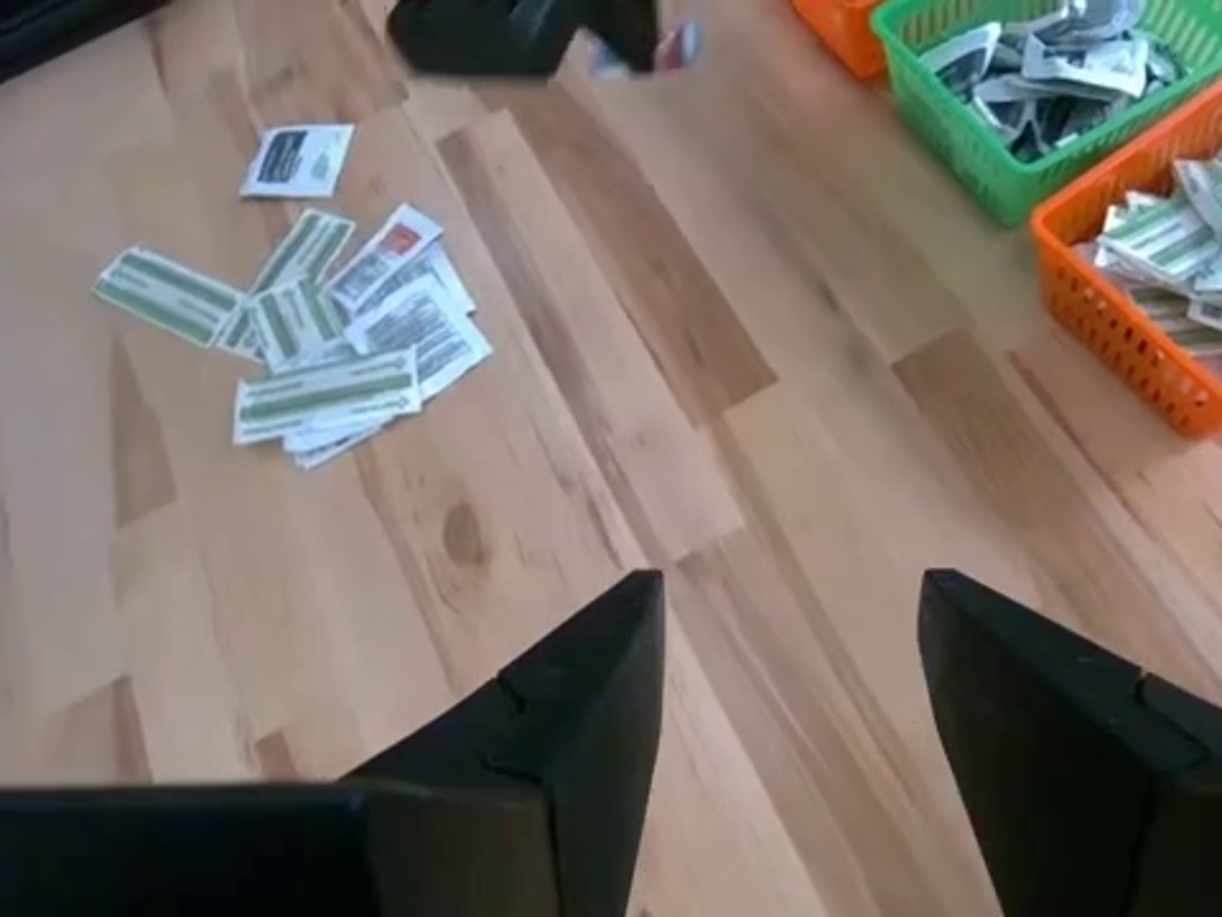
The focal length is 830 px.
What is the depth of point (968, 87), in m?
0.36
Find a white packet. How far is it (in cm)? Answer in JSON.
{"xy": [294, 169], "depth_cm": 45.1}
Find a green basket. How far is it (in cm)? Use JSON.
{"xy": [978, 156], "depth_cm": 35.2}
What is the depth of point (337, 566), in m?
0.36
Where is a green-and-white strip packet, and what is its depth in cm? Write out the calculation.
Pixel: (357, 390)
Edges: (235, 414), (415, 380)
Size in the image = √((415 − 235)² + (414 − 380)²) = 183 px
Actual size ≈ 9.0 cm
Depth = focal length × actual size / size in the image = 830 × 9.0 / 183 = 40.8 cm
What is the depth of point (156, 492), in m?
0.39
